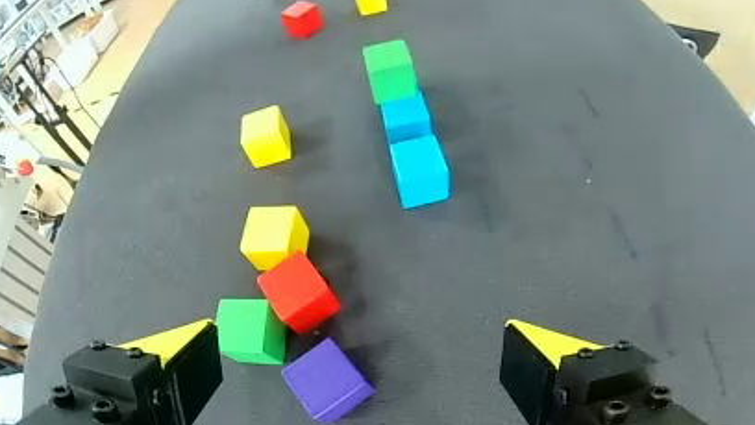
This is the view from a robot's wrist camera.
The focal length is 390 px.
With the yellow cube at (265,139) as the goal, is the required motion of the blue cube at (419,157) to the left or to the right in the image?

left

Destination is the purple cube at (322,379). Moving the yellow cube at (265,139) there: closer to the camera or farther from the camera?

closer

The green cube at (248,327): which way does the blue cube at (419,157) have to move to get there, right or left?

left

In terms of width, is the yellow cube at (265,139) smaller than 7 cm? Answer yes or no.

Yes

